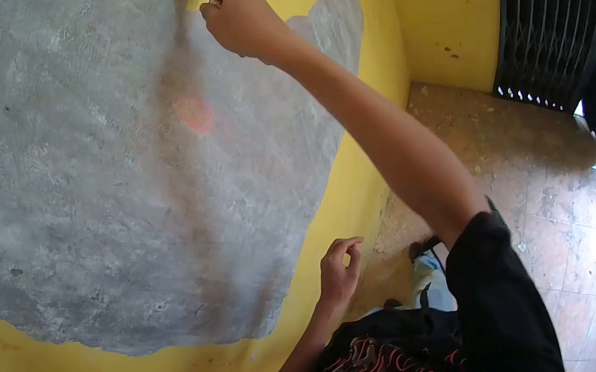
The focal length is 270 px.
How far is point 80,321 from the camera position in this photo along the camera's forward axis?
0.698ft

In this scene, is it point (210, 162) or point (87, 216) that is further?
point (210, 162)

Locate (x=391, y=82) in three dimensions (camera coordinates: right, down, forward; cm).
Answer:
(70.0, -73.7, 175.2)

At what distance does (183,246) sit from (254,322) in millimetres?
320

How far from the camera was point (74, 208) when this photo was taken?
0.670 ft

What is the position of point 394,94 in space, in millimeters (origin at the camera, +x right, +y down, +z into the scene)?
(732, -657, 1787)

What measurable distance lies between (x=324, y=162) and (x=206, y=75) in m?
0.42

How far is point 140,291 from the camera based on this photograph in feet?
0.96

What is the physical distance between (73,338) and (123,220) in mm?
184

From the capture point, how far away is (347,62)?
73.7cm

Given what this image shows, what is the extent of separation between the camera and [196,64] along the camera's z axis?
12.07 inches

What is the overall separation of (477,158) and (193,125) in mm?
1718

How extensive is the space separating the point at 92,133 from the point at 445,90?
1998 millimetres

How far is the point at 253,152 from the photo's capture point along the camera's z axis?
448 mm

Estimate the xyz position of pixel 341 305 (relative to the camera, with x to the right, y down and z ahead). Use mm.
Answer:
(83, 214, 437)

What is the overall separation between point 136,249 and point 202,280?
144 millimetres

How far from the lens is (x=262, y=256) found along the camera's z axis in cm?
53.0

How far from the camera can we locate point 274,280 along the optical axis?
595 mm

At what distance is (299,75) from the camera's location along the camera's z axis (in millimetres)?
227
